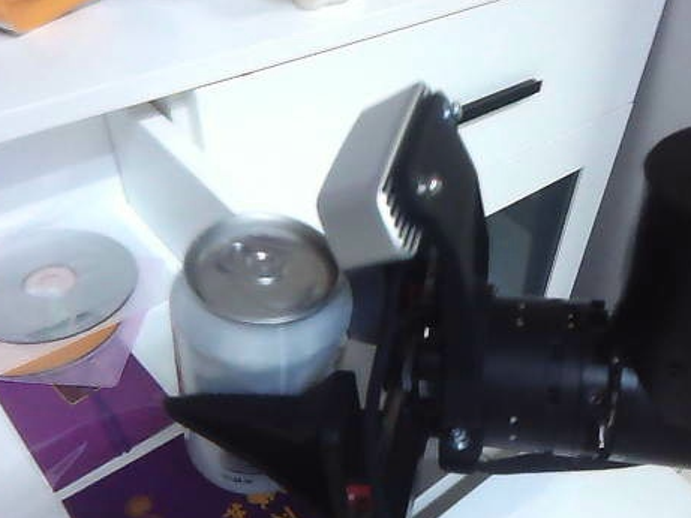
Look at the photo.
**Question:** How far is pixel x=201, y=340 located from the disc near x=48, y=285?
**Answer:** 328 millimetres.

**Question:** Tell me the distance from the viewpoint to the disc near x=48, y=285.
**Answer:** 518 millimetres.

**Question:** I need to know which of pixel x=114, y=493 and pixel x=657, y=57 is farther from the camera.
**Answer:** Pixel x=657, y=57.

**Question:** what is distance of pixel x=538, y=261 to the camera
**Answer:** 1002 millimetres.

**Question:** I need to know: is pixel x=361, y=159 over 99 millimetres from the camera?
**Answer:** Yep.

**Question:** Pixel x=141, y=198 — depth?
**Answer:** 558 millimetres.

**Question:** Which is nearer to us in this shot, pixel x=186, y=454 or pixel x=201, y=340?
**Answer:** Pixel x=201, y=340.

